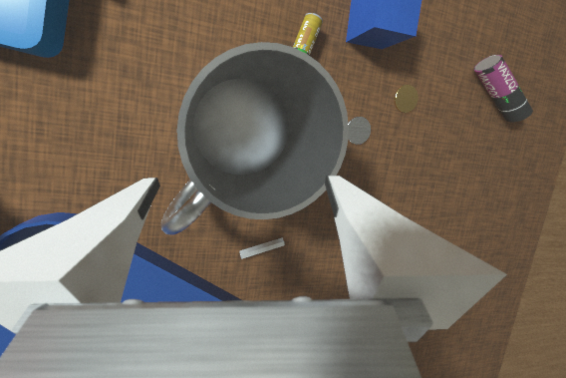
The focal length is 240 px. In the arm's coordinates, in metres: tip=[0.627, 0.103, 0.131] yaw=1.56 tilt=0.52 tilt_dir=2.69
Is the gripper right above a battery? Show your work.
Battery: at (308, 33)
Spot straight below the gripper: (225, 151)
Offset right in the picture ~ 0.063 m
Offset up in the picture ~ 0.087 m
Picture right, in the arm's axes = (cos(yaw), sin(yaw)) = (cos(1.56), sin(1.56)) = (0.011, 1.000)
Picture up, in the arm's axes = (-sin(yaw), cos(yaw)) = (-1.000, 0.011)
Move = offset right * picture right + offset up * picture up = 0.063 * (0.011, 1.000) + 0.087 * (-1.000, 0.011) = (-0.086, 0.064) m
Goal = tip + move = (0.627, 0.103) + (-0.086, 0.064) = (0.541, 0.167) m
Length of the move = sqrt((-0.086)**2 + 0.064**2) = 0.107 m
Lined up (within 0.02 m)? 0.107 >= 0.02, so no
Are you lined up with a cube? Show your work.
Cube: at (385, 11)
Spot straight below the gripper: (225, 151)
Offset right in the picture ~ 0.110 m
Offset up in the picture ~ 0.097 m
Picture right, in the arm's axes = (cos(yaw), sin(yaw)) = (cos(1.56), sin(1.56)) = (0.011, 1.000)
Picture up, in the arm's axes = (-sin(yaw), cos(yaw)) = (-1.000, 0.011)
Move = offset right * picture right + offset up * picture up = 0.110 * (0.011, 1.000) + 0.097 * (-1.000, 0.011) = (-0.096, 0.111) m
Goal = tip + move = (0.627, 0.103) + (-0.096, 0.111) = (0.531, 0.214) m
Length of the move = sqrt((-0.096)**2 + 0.111**2) = 0.147 m
Lined up (within 0.02 m)? 0.147 >= 0.02, so no
